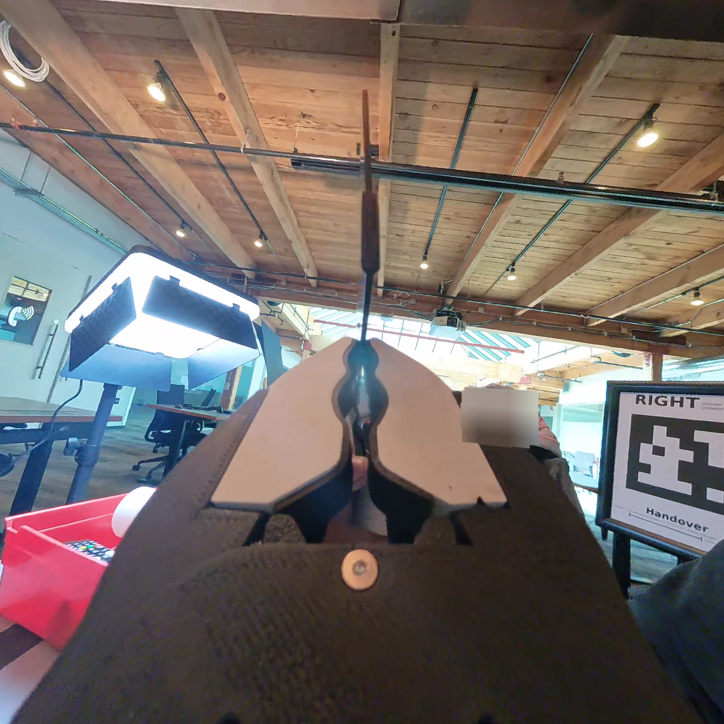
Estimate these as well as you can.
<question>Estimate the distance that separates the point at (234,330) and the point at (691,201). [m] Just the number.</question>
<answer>3.532</answer>
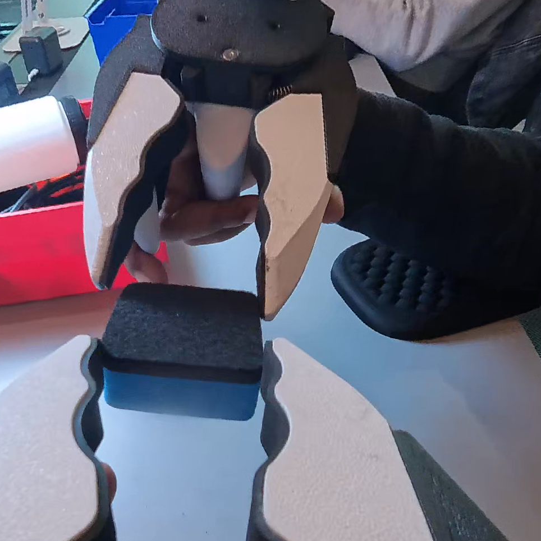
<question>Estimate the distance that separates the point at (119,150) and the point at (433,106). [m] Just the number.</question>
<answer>1.035</answer>
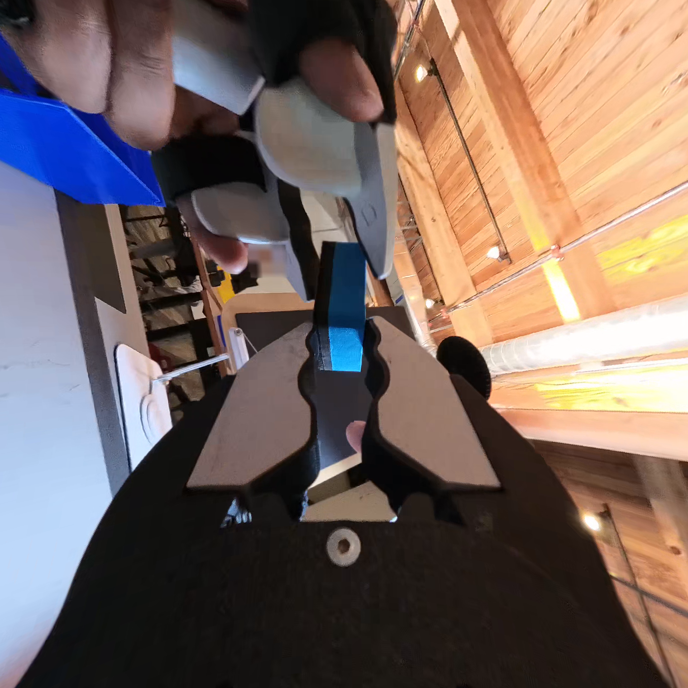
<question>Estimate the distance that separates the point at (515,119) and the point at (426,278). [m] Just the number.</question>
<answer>2.190</answer>
